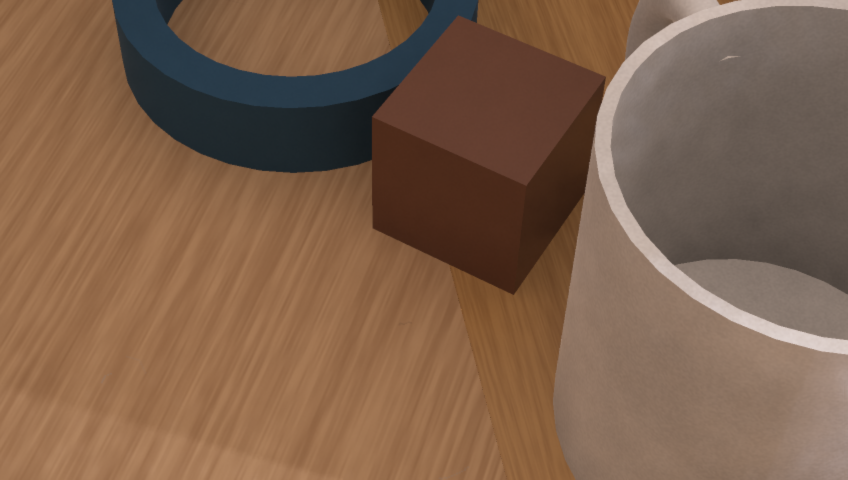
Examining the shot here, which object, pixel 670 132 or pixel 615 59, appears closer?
pixel 670 132

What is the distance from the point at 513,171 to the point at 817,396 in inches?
3.94

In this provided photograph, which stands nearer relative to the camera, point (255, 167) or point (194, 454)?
point (194, 454)

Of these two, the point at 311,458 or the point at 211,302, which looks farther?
the point at 211,302

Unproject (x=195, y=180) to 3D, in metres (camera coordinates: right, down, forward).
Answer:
(-0.059, -0.015, 0.393)

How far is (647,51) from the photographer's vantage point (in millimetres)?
302

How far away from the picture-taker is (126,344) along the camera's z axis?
1.183ft

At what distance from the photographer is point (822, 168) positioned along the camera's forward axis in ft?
1.135

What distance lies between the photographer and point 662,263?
0.268m

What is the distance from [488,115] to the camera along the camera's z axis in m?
0.354

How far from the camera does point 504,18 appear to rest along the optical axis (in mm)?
434

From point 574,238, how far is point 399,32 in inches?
3.40

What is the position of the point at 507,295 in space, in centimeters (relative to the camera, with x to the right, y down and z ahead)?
(2.0, 1.4, 37.2)

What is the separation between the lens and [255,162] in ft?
1.292

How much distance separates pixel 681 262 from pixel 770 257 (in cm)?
2.2

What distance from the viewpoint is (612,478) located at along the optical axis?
321 mm

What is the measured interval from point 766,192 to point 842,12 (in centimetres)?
5.7
